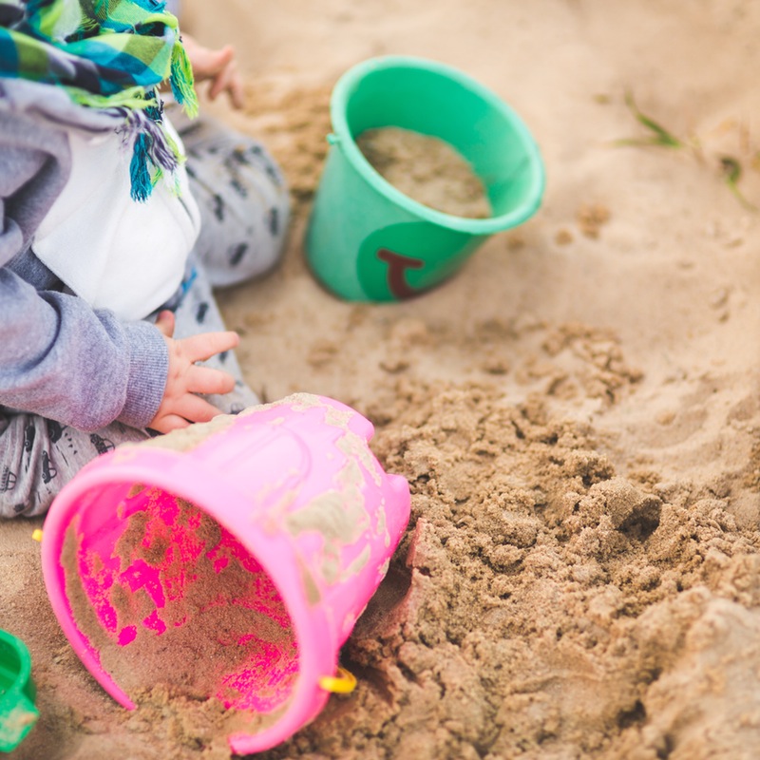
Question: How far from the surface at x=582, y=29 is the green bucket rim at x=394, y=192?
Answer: 35.3 cm.

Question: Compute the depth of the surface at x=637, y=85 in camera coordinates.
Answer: 98.3 cm.

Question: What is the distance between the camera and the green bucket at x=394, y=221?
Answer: 79.5 cm.

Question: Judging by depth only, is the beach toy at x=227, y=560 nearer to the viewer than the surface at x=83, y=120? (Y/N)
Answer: N.

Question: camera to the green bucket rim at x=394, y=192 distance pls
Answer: 77.4 cm.

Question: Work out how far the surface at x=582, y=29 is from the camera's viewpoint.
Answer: 101.8 cm.

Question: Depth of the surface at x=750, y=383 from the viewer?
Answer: 76.4 cm.

